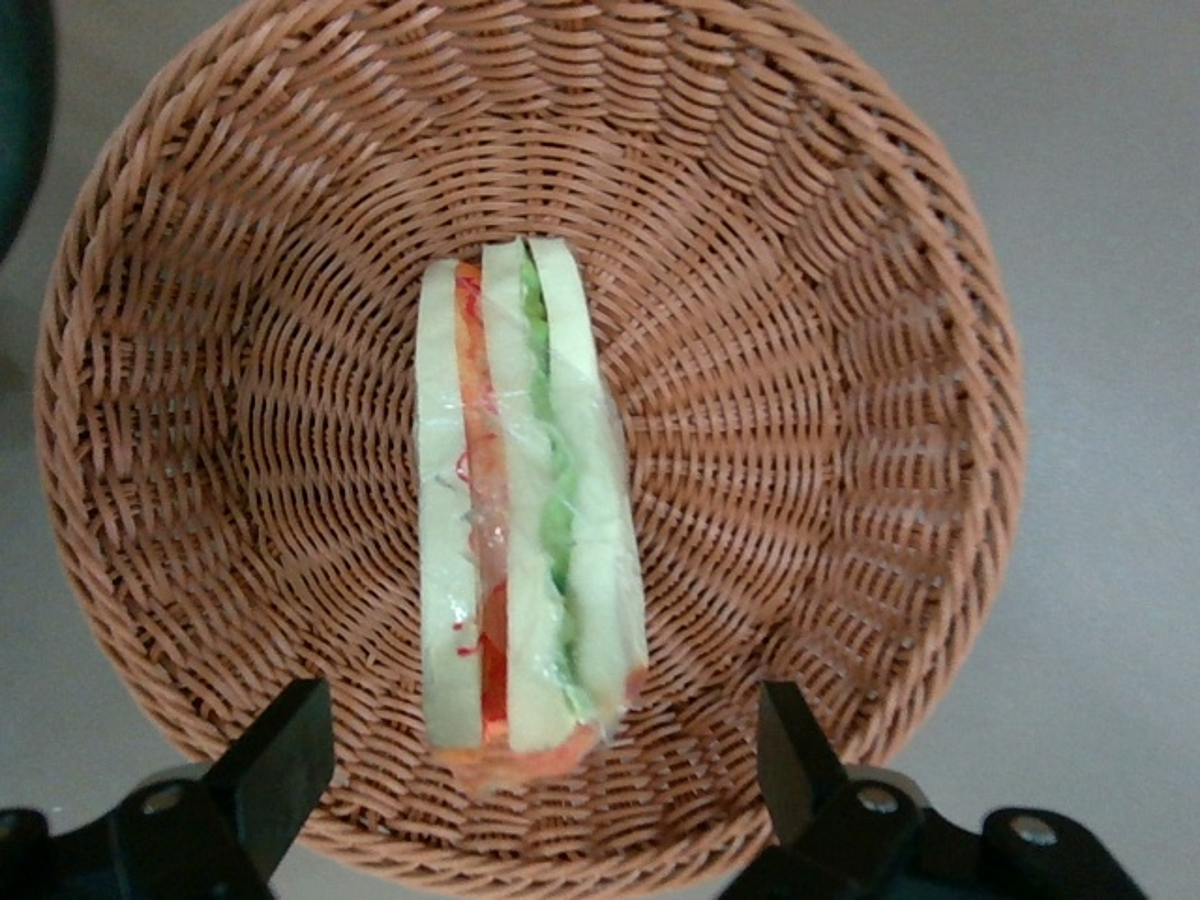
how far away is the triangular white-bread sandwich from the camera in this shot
6.6 inches
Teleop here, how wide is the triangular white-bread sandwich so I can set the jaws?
2.0 inches
